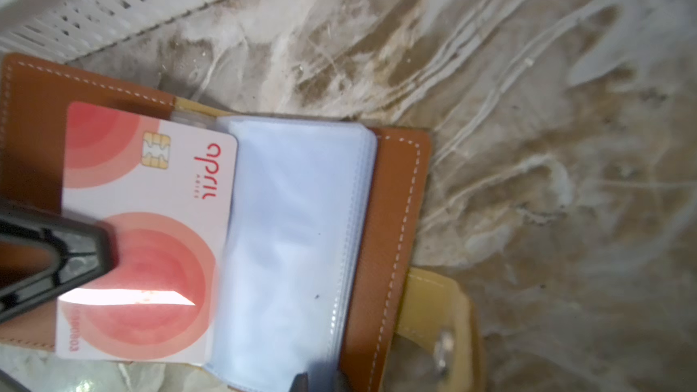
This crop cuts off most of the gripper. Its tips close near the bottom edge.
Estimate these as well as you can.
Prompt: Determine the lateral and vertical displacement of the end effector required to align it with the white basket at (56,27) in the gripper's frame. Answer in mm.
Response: 113 millimetres to the left, 109 millimetres up

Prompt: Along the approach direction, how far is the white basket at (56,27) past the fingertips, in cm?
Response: 8.2 centimetres

